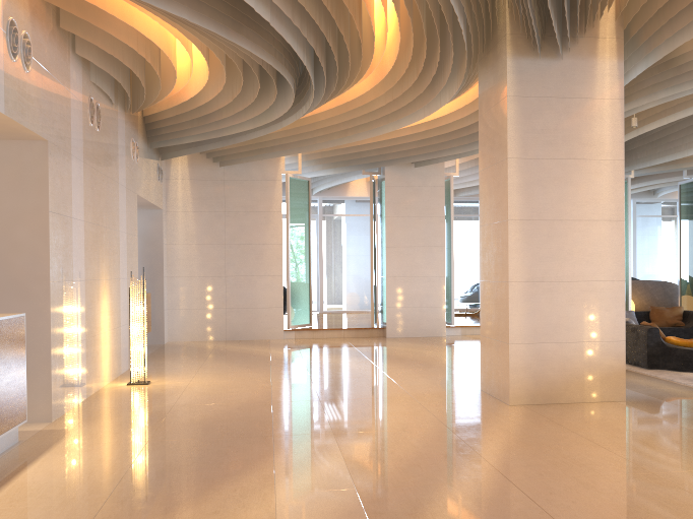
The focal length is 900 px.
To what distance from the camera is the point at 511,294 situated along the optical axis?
8.97 m

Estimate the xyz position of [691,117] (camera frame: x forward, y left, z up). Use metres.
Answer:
(14.95, -5.88, 2.44)

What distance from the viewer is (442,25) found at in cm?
1086

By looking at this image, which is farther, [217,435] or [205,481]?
[217,435]

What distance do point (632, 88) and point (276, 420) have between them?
256 inches

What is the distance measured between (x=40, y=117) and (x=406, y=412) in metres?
4.29

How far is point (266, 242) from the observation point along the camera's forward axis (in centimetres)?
1862

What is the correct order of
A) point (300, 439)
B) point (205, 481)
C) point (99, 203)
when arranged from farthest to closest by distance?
point (99, 203)
point (300, 439)
point (205, 481)

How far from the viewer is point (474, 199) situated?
26.5m

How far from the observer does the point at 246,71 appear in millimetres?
12737

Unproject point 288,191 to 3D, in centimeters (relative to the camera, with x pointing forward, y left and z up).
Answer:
(1869, 118, 139)

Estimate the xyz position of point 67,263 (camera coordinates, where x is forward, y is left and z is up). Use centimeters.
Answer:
(938, 278, -5)

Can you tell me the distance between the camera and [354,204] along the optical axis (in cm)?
2622

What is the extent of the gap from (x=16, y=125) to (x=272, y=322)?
1114 cm

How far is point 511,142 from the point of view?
8999 millimetres

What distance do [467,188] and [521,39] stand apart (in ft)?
52.0

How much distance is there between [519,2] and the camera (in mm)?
8468

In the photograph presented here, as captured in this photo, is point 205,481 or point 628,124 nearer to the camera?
point 205,481

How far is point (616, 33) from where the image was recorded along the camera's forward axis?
911 cm

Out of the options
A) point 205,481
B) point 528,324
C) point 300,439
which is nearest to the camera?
point 205,481

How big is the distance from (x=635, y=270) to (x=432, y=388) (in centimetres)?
1809

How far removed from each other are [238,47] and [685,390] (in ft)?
19.9

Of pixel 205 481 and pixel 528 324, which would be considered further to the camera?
pixel 528 324
